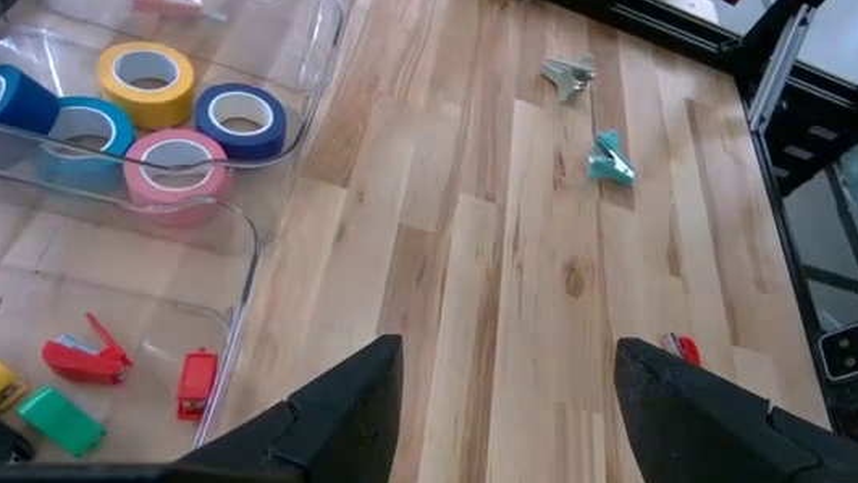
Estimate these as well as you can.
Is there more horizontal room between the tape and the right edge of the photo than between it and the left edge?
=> yes
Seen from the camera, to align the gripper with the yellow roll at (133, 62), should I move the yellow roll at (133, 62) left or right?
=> right
